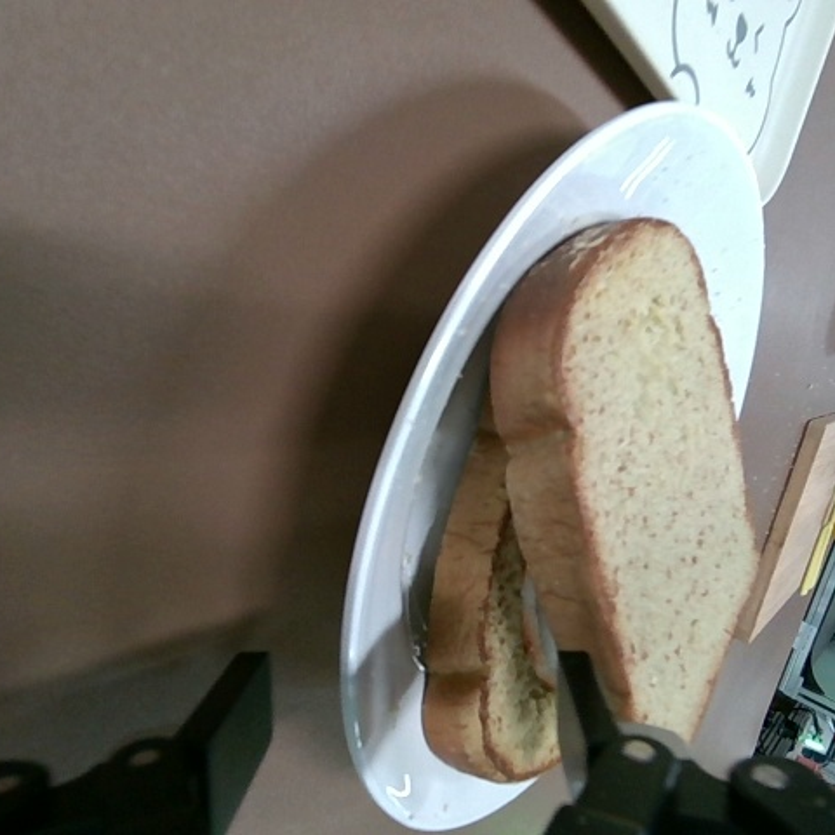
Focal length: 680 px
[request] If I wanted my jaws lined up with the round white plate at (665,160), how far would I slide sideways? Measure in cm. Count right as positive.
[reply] +6.6
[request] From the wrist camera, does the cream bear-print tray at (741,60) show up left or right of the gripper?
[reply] right
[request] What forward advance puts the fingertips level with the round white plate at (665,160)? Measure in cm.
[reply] 2.5
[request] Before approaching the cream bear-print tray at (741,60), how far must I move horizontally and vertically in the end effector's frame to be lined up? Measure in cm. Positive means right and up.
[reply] +11.9, +19.3
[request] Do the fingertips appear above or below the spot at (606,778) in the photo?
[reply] above
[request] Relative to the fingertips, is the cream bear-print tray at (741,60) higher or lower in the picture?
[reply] higher
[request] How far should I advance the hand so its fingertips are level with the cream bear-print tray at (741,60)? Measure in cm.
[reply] 10.8
